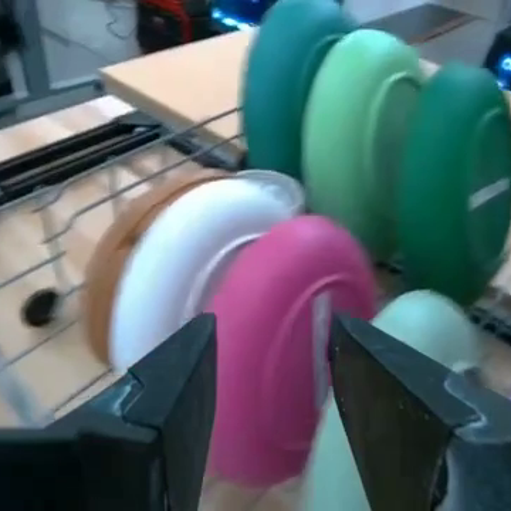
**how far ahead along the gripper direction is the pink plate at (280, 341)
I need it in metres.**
0.14

